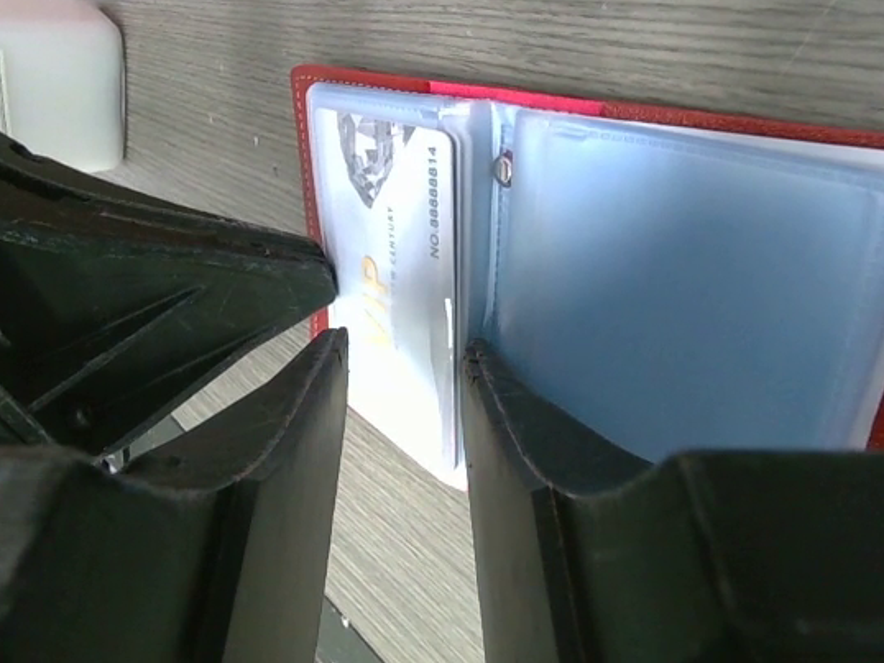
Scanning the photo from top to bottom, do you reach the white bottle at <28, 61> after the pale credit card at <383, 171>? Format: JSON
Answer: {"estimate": "no"}
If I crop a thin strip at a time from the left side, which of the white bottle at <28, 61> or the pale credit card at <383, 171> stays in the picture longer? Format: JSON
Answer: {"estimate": "the pale credit card"}
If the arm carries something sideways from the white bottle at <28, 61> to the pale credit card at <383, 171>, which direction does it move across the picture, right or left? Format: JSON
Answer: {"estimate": "right"}
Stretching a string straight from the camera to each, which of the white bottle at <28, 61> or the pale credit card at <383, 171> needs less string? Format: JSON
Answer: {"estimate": "the pale credit card"}
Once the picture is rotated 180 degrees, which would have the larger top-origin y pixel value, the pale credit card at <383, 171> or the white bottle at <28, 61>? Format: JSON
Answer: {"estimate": "the white bottle"}
